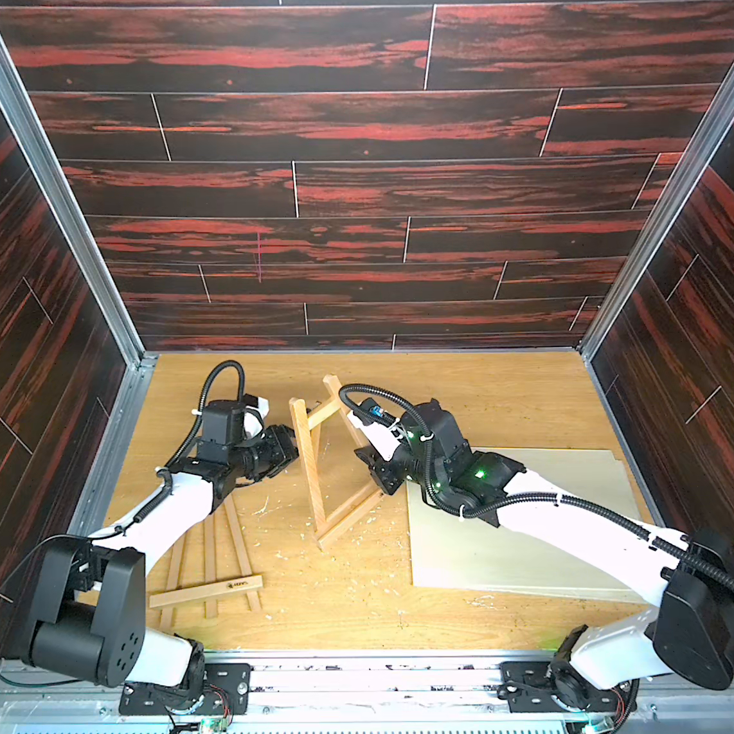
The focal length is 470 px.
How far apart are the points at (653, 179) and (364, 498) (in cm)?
82.1
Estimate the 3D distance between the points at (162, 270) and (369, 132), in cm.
53.1
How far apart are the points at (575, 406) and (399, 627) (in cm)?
66.5
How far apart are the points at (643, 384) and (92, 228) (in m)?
1.22
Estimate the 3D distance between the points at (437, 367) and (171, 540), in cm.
82.4
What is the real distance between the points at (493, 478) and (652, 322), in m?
0.70
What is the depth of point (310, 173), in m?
0.88
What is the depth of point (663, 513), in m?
0.98
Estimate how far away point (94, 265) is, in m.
1.01
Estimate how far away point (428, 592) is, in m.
0.85
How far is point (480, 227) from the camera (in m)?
0.96
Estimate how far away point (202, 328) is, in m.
1.18
